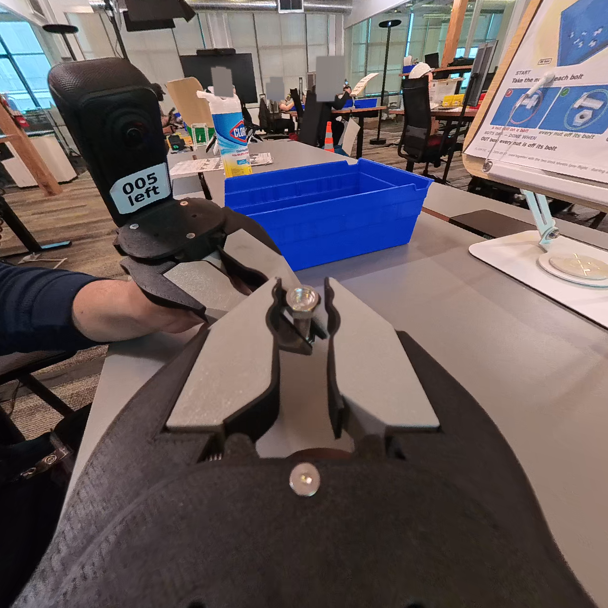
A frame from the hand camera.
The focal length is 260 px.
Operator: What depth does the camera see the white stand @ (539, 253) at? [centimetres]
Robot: 38.3 cm
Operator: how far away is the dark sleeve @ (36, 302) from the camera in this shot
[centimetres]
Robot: 27.9 cm
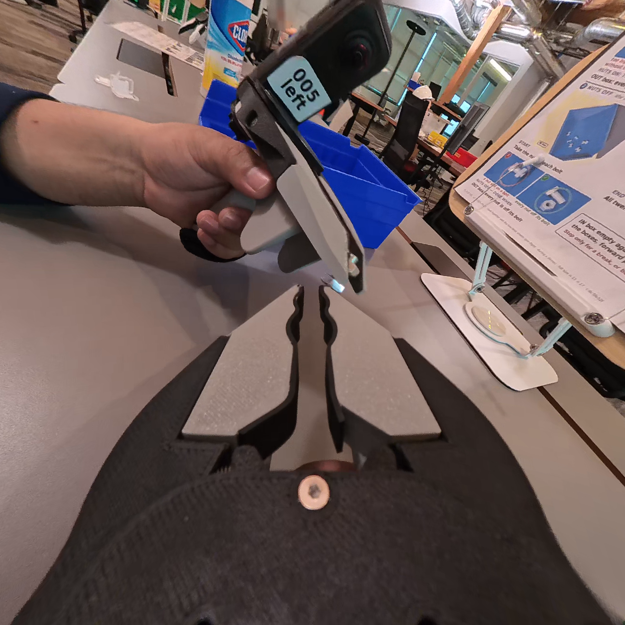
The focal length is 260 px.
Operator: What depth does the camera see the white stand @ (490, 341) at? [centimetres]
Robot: 39.9 cm
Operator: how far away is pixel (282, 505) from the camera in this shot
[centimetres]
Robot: 4.8 cm
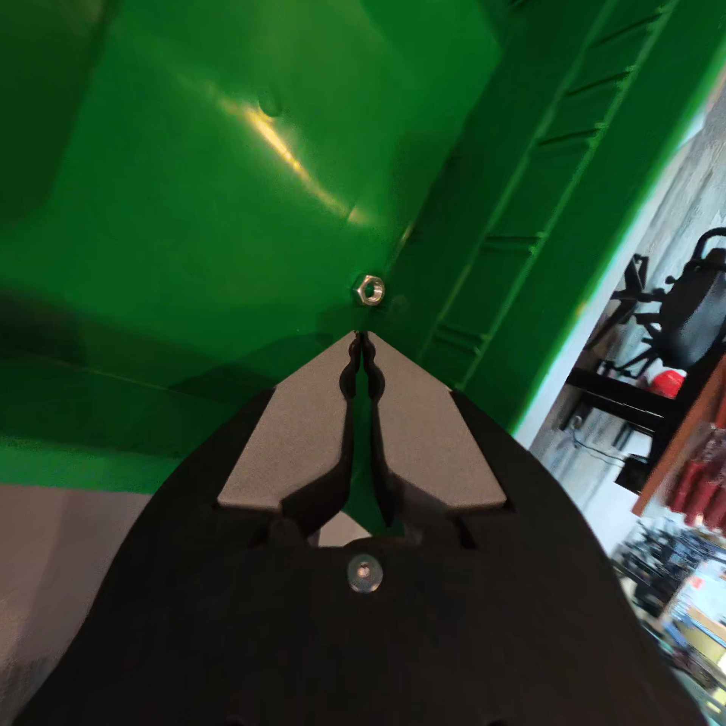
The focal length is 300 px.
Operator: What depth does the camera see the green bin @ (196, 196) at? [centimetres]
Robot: 12.4 cm
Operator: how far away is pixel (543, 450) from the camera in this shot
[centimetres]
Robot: 216.9 cm
